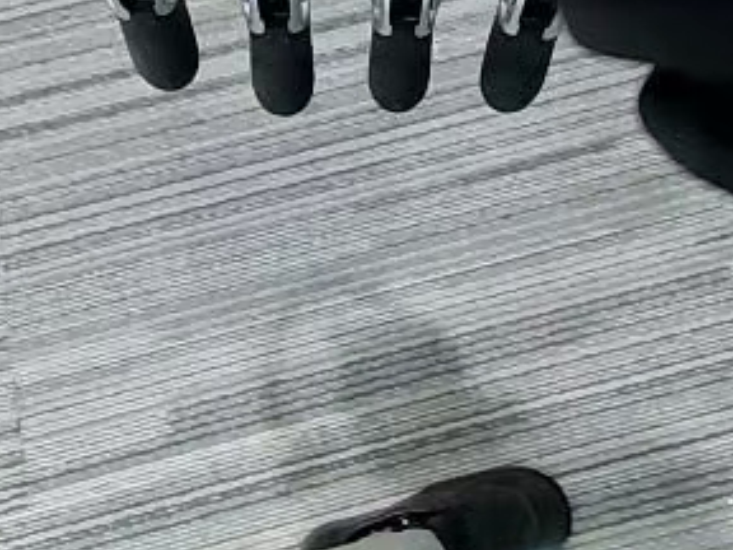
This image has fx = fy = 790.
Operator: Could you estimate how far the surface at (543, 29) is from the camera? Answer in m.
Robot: Estimated at 0.165m.
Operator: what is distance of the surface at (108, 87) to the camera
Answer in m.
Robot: That's 0.638m.
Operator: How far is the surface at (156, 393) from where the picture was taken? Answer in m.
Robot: 0.578m.
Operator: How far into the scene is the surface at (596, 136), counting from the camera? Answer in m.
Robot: 0.637m or so.
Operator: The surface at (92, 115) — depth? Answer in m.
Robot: 0.632m or so.
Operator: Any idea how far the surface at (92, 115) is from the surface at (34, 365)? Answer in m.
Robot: About 0.204m, straight-line.
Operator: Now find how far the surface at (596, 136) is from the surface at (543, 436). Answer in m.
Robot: Roughly 0.241m.
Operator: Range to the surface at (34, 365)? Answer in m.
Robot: It's 0.583m away.
